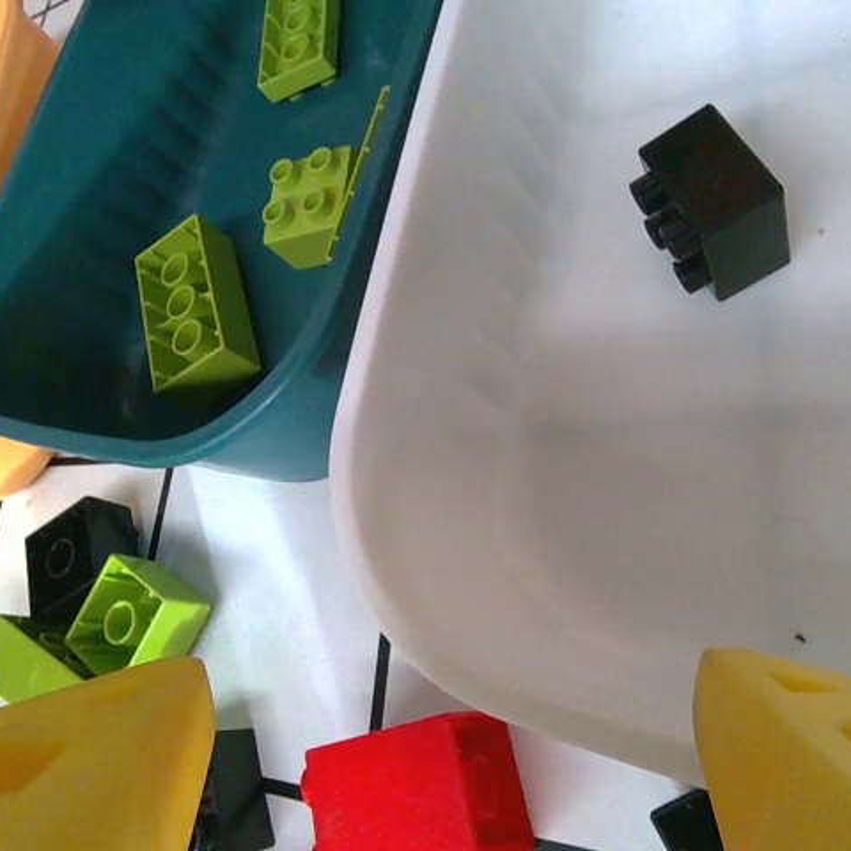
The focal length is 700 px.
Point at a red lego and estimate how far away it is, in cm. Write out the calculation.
Pixel: (415, 788)
Opposite edges: (302, 781), (520, 781)
Span in the image = 520 - 302 = 218 px
Real span ≈ 5.0 cm
Distance = focal length * real span / span in the image = 700 * 5.0 / 218 = 16.1 cm
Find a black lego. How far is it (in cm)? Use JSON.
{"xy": [715, 201], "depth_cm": 15.3}
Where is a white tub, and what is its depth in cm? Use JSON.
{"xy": [612, 444], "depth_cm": 17.9}
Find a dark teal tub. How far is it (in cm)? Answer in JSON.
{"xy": [82, 353], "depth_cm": 26.1}
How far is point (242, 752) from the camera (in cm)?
19.6
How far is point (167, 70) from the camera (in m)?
0.281
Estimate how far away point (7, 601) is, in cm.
27.5
